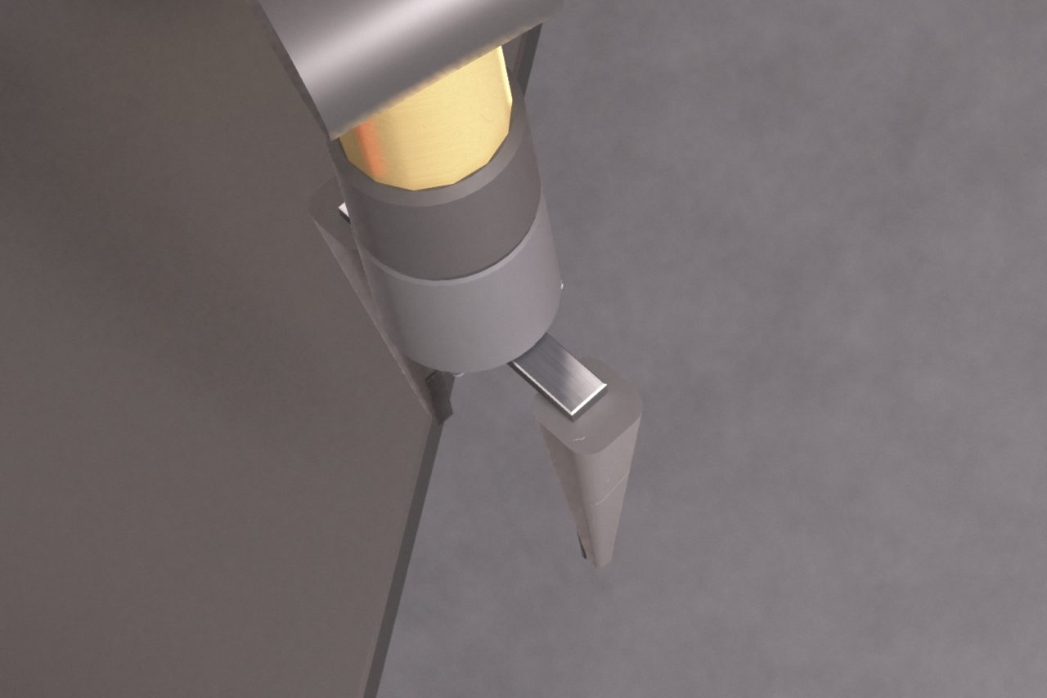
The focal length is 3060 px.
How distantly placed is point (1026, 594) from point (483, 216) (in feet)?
3.292

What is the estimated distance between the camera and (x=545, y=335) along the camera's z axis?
0.938 meters

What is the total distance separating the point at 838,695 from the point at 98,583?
70.4cm

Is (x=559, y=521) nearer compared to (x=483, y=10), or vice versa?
(x=483, y=10)

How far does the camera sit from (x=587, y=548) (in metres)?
1.026

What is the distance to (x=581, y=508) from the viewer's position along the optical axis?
98.0 cm

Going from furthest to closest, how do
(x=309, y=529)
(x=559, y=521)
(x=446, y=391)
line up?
1. (x=559, y=521)
2. (x=309, y=529)
3. (x=446, y=391)

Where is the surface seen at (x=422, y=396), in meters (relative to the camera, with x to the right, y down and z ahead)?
(-0.035, 0.017, 1.061)

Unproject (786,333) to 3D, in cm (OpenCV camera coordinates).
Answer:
(16.0, -1.0, 186.4)

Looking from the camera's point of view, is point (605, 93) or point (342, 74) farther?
point (605, 93)

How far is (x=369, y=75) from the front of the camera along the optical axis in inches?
30.72

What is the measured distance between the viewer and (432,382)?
3.449 feet

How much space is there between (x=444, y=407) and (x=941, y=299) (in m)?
0.841

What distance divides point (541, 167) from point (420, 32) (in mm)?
1136

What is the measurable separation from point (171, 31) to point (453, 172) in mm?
442

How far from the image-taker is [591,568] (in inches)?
72.11

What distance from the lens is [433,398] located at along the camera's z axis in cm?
106.0

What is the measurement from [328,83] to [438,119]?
54 mm

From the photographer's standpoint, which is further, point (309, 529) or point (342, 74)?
point (309, 529)

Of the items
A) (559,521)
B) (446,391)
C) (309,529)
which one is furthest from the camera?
(559,521)

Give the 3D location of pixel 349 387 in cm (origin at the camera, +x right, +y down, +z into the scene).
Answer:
(-6.9, 1.5, 120.7)

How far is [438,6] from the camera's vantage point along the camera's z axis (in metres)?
0.776

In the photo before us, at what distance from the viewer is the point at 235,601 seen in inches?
46.67
